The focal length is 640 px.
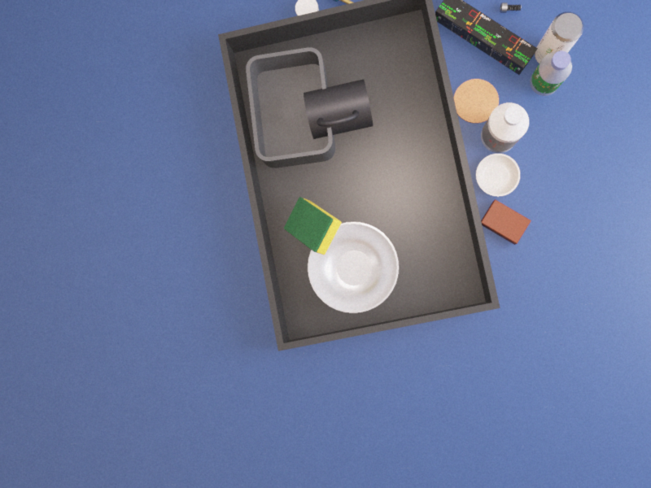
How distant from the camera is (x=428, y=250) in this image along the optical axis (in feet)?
3.994

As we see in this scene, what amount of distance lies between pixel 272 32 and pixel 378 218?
406 millimetres

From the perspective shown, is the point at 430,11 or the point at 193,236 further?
the point at 193,236

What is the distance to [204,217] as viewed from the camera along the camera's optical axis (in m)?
1.265

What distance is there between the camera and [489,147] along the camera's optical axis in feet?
3.956

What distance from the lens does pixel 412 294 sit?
3.984ft

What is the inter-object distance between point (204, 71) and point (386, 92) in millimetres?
366

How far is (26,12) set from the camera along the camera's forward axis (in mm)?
1330

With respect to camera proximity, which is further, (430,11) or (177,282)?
(177,282)

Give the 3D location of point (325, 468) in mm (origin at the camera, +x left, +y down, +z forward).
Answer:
(-1, 421, 1210)

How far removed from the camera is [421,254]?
3.996ft

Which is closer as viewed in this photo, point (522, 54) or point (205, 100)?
point (522, 54)

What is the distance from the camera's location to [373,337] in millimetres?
1219

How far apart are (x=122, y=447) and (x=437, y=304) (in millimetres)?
666

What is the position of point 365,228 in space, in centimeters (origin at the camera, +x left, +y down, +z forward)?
(-7.4, -2.9, 119.0)

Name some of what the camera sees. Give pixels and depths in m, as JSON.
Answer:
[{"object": "can", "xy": [560, 35], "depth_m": 1.092}, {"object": "mug", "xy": [338, 109], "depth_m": 1.161}, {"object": "bottle", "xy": [504, 128], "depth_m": 1.102}, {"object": "bowl", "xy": [498, 175], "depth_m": 1.214}]

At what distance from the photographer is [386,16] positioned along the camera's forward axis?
125.1 centimetres

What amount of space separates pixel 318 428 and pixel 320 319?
205 millimetres
